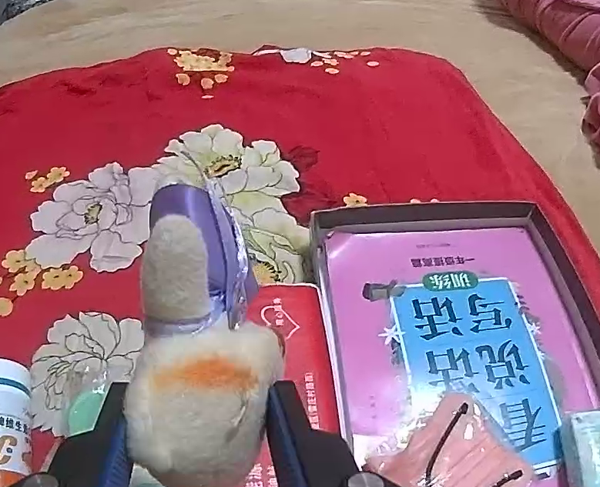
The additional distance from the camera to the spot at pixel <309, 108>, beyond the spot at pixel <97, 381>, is 0.270 m.
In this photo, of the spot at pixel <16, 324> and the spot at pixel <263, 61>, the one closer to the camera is the spot at pixel <16, 324>.
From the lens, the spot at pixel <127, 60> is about 0.628 m away.
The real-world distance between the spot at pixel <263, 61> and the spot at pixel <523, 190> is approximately 0.395 m.
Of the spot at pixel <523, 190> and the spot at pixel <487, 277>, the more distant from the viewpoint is the spot at pixel <523, 190>.
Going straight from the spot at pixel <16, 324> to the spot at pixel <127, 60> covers 0.445 m.
